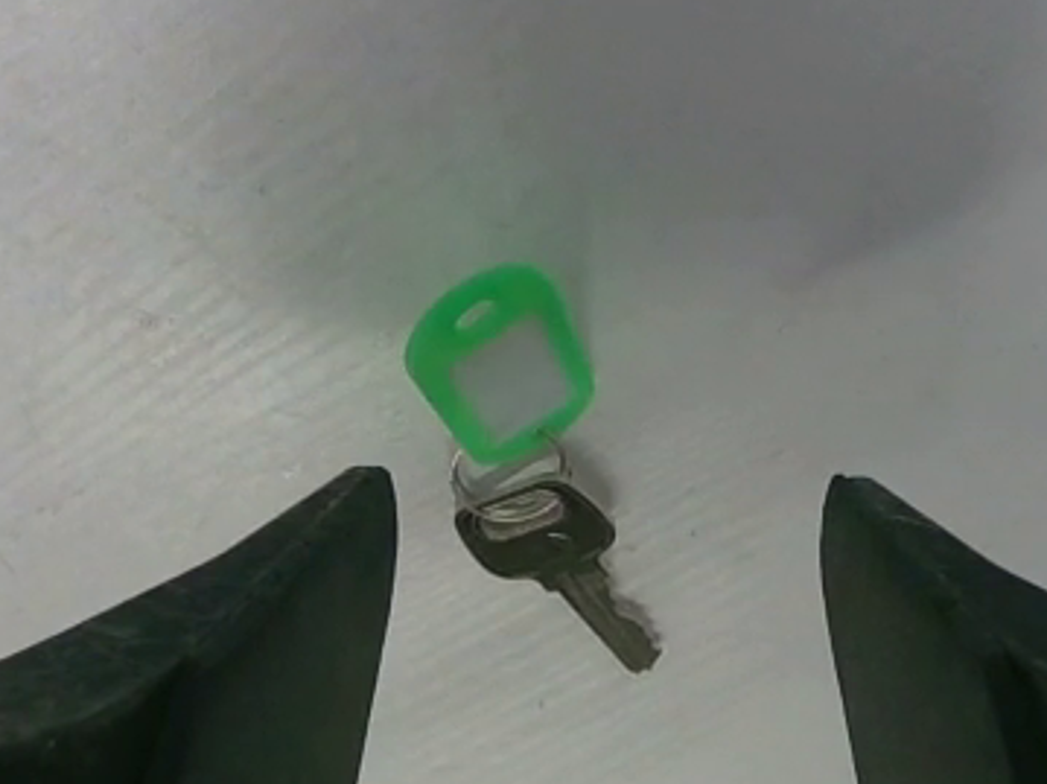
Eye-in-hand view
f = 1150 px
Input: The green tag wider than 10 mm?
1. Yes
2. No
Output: 1
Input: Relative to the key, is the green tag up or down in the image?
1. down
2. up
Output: 2
